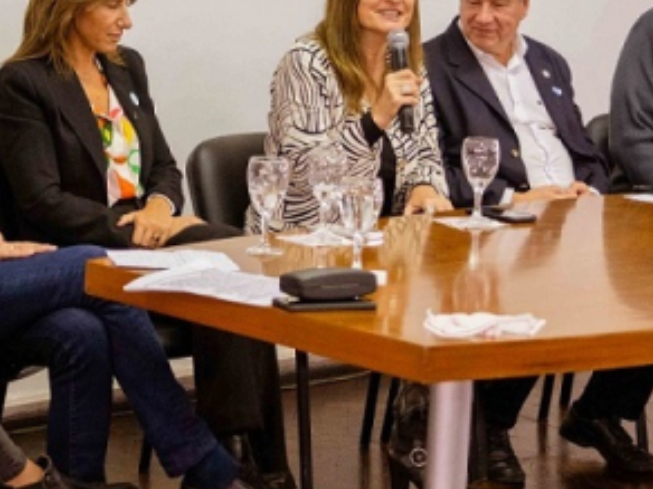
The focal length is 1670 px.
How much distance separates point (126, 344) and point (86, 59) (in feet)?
3.23

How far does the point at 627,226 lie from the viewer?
148 inches

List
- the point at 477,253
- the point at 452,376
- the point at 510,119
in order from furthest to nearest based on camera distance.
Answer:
the point at 510,119, the point at 477,253, the point at 452,376

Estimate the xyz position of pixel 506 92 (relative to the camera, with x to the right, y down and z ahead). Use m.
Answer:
(0.51, -0.43, 4.76)

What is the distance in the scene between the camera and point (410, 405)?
4156 millimetres

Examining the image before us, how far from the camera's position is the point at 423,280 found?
120 inches

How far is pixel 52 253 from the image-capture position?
3.51 metres

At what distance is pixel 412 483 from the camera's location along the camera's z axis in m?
4.28

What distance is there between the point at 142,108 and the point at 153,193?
226mm

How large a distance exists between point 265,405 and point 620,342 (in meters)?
1.26

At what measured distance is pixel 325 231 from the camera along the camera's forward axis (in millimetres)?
3420

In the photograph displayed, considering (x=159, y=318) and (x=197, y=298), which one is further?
(x=159, y=318)

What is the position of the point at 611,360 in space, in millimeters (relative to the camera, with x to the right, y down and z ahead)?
(448, 183, 2650)

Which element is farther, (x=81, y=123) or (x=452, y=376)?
(x=81, y=123)

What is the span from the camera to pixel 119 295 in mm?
2998

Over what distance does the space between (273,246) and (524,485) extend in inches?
54.8

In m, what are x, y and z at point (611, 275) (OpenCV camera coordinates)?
(0.53, 0.06, 3.14)

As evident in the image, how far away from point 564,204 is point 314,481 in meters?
1.02

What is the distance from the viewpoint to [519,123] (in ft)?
15.6

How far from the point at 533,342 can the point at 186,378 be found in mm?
2980

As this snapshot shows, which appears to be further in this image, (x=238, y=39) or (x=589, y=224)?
(x=238, y=39)

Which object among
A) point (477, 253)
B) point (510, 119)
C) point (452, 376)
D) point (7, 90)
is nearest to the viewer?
point (452, 376)

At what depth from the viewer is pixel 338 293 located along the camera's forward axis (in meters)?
2.76
